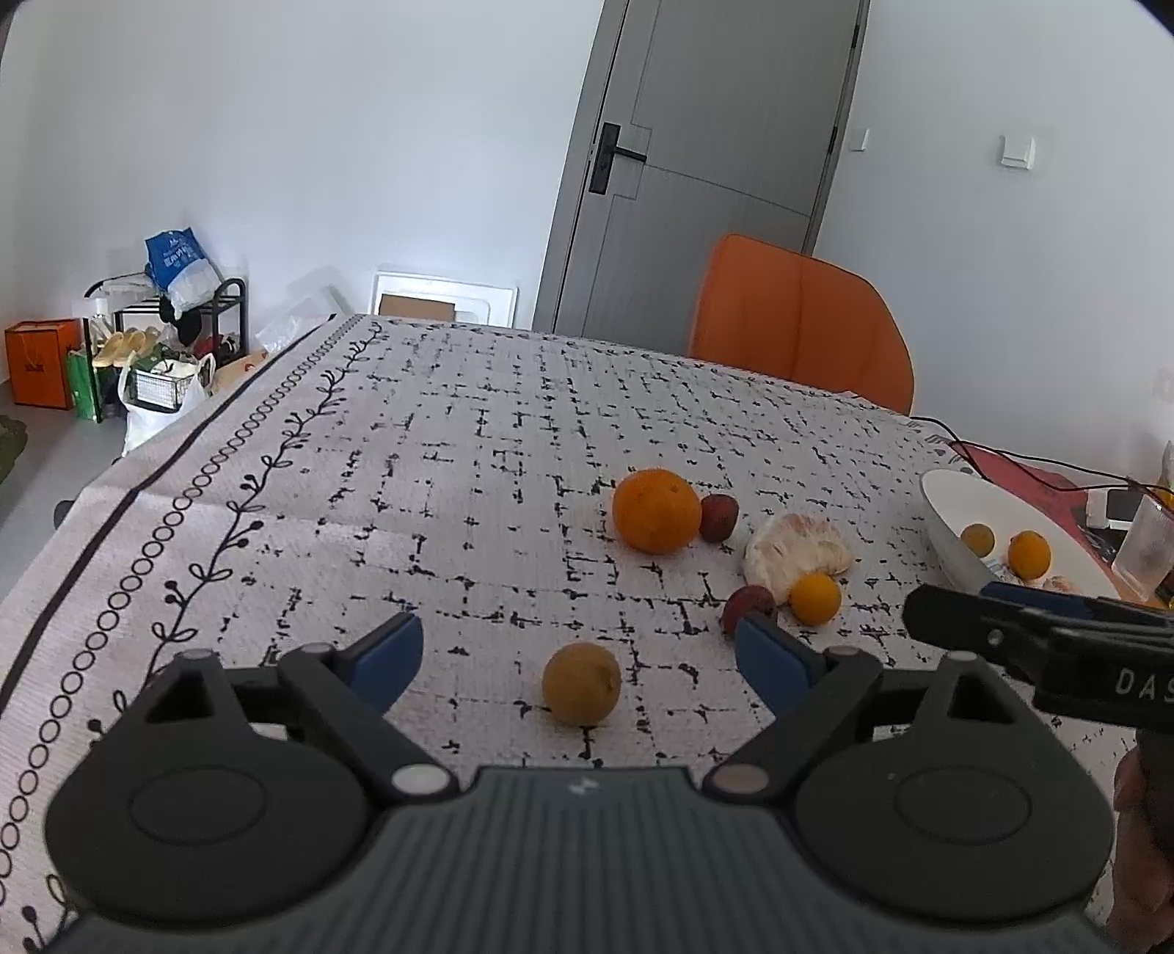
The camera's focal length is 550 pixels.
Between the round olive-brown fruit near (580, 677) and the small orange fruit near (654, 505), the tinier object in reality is the round olive-brown fruit.
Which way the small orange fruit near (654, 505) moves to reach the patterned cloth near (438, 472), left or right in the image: left.
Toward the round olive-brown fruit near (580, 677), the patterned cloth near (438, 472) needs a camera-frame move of 2.9 inches right, 2.7 inches down and 4.5 inches back.
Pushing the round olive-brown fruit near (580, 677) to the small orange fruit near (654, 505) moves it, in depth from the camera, farther
